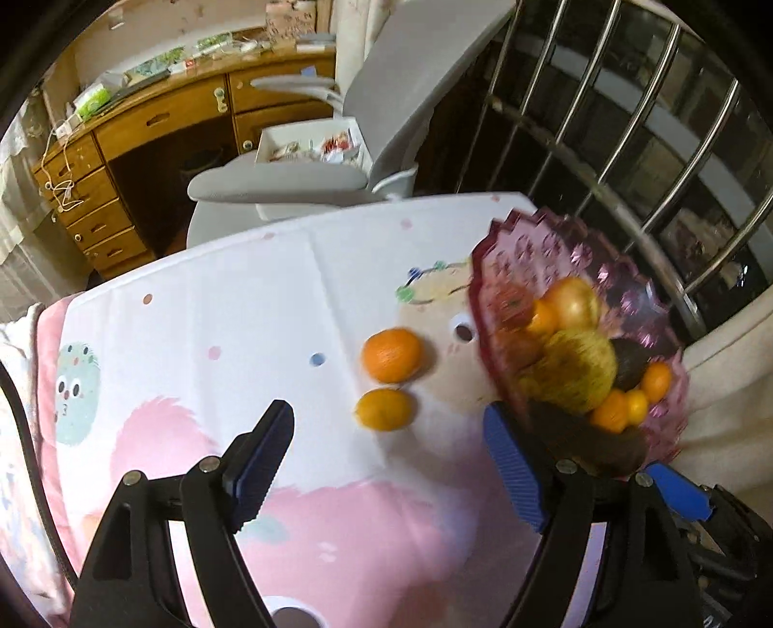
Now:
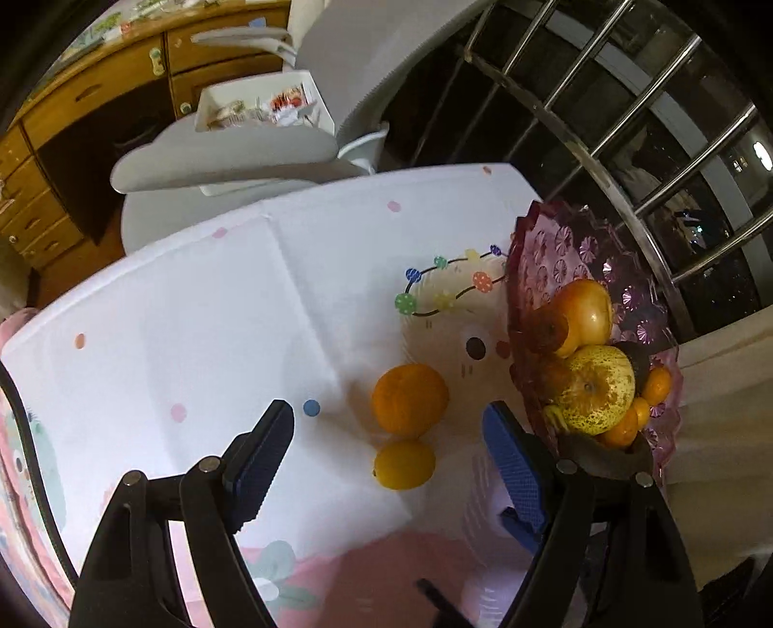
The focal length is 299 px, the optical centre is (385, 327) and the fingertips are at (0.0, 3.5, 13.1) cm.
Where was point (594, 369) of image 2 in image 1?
[566, 343]
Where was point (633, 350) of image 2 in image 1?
[627, 343]
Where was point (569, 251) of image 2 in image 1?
[559, 257]
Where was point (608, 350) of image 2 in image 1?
[584, 330]
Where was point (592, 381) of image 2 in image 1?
[566, 355]
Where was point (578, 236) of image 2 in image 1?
[569, 244]
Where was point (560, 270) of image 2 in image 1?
[552, 274]
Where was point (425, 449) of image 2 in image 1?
[406, 401]
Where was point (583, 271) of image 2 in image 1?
[576, 275]
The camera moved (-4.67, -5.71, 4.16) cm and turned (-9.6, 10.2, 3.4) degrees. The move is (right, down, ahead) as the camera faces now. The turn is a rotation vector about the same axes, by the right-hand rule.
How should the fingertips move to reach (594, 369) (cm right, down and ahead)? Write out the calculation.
Match in image 1: (566, 343)
Lens distortion: too large to triangulate
Depth ≈ 16.6 cm
Right of the camera ≈ 14.3 cm
Down from the camera ≈ 2.9 cm
Offset = (right, down, depth) - fingertips = (14.3, 2.9, 16.6) - (0.0, 3.5, 13.1) = (14.3, -0.6, 3.5) cm
Is that point where the fingertips would close? no
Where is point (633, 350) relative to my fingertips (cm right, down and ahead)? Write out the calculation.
Match in image 1: (627, 343)
Lens distortion: too large to triangulate
Depth ≈ 20.2 cm
Right of the camera ≈ 22.8 cm
Down from the camera ≈ 2.1 cm
Offset = (right, down, depth) - fingertips = (22.8, 2.1, 20.2) - (0.0, 3.5, 13.1) = (22.8, -1.4, 7.1) cm
Is that point where the fingertips would close? no
